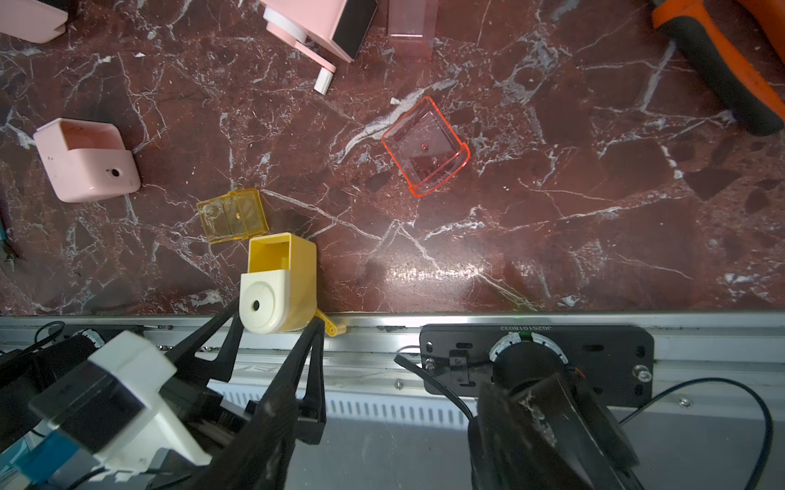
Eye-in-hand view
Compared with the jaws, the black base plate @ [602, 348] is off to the right.
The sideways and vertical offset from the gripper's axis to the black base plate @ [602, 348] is 19.6cm to the right and 10.5cm down.
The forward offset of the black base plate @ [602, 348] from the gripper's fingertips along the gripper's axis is 12.2cm.
